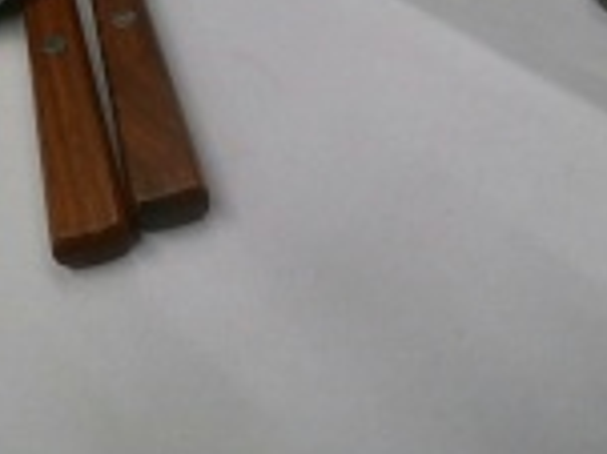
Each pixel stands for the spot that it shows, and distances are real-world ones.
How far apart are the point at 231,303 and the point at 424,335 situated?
0.038 metres

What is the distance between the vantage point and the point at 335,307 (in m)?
0.171

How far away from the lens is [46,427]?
0.516 feet

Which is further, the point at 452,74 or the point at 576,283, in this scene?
the point at 452,74

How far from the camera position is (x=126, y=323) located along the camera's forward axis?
17.0 cm

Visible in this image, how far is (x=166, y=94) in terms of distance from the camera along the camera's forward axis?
0.637 ft

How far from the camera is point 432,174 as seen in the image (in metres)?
0.190

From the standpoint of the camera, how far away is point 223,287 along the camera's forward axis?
174 millimetres

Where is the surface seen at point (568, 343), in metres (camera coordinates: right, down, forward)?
(0.048, 0.021, 0.164)

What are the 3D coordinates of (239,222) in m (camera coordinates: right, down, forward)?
(-0.014, -0.001, 0.184)

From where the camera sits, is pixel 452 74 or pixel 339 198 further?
pixel 452 74

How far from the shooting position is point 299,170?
0.631 ft

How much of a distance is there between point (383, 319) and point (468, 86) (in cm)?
6.8

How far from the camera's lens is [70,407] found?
6.28 inches

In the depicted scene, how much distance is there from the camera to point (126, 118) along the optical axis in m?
0.190

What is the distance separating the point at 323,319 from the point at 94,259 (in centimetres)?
4.9

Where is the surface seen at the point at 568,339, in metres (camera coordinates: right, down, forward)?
(0.049, 0.021, 0.164)

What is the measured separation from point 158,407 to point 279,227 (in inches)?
1.80

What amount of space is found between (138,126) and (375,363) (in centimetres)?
7.3
